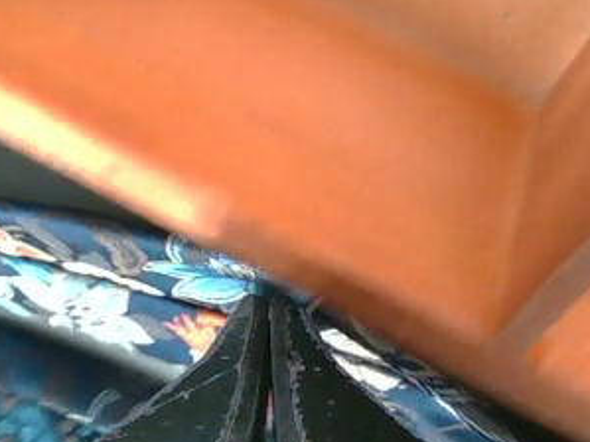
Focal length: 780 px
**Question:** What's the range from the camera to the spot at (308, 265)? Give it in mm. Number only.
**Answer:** 78

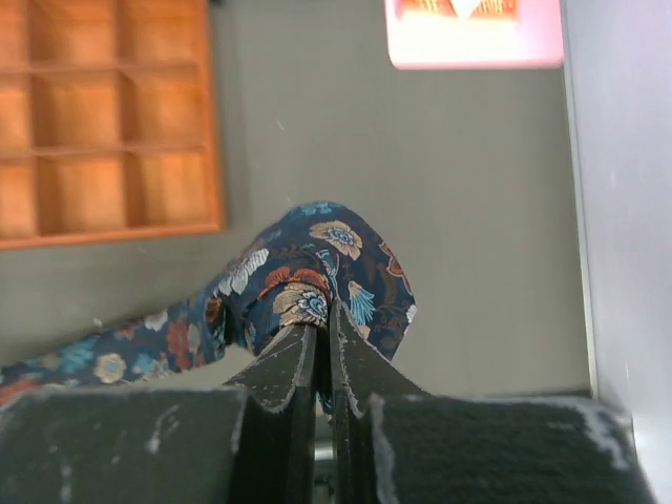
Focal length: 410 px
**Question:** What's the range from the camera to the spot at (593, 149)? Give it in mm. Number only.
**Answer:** 495

